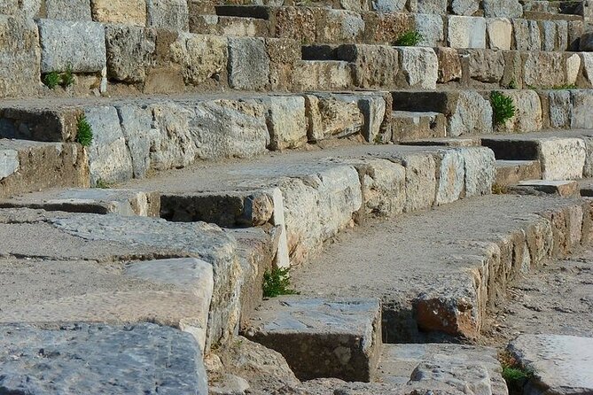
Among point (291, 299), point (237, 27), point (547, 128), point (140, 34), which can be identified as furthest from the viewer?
point (547, 128)

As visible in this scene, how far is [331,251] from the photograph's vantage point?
9411 mm

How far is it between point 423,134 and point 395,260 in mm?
6425

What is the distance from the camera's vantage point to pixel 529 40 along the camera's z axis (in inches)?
927

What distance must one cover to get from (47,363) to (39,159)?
4366mm

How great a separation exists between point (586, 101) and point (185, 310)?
15.7 m

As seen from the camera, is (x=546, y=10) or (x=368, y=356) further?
(x=546, y=10)

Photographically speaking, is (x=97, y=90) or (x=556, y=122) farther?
(x=556, y=122)

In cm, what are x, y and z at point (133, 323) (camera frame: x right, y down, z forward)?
(-41, 32, 406)

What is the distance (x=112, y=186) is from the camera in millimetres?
8807

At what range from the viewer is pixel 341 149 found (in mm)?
12775

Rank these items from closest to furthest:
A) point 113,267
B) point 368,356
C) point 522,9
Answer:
point 113,267 < point 368,356 < point 522,9

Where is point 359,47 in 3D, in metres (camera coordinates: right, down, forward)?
(0.63, -1.50, 15.96)

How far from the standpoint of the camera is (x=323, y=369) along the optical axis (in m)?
6.09

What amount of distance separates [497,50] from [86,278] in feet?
50.6

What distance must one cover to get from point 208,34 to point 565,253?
3.45 meters

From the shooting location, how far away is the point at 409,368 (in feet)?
21.2

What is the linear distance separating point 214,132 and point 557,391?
5.03 m

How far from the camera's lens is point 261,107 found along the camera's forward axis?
11.6m

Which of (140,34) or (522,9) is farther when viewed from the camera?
(522,9)

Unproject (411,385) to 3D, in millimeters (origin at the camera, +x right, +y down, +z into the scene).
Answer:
(389, 636, 5396)

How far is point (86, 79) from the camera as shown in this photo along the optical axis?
10.8m

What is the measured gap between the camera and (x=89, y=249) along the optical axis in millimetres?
5434
